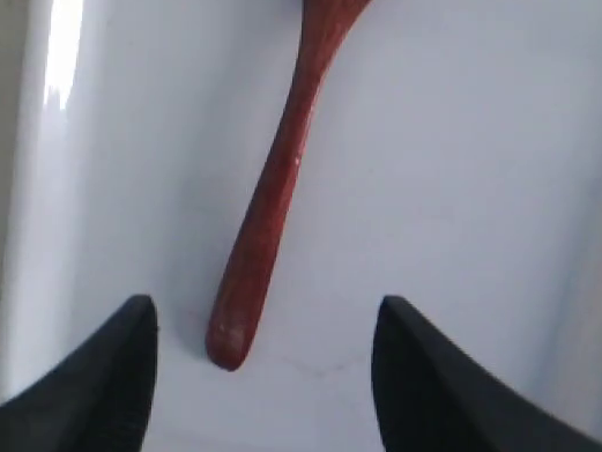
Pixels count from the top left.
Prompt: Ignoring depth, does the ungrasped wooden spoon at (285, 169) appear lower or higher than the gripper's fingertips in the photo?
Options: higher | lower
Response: higher

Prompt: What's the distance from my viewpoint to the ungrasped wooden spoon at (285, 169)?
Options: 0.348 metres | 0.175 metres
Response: 0.175 metres

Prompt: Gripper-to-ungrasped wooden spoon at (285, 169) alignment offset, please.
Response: right: 0.005 metres and up: 0.017 metres

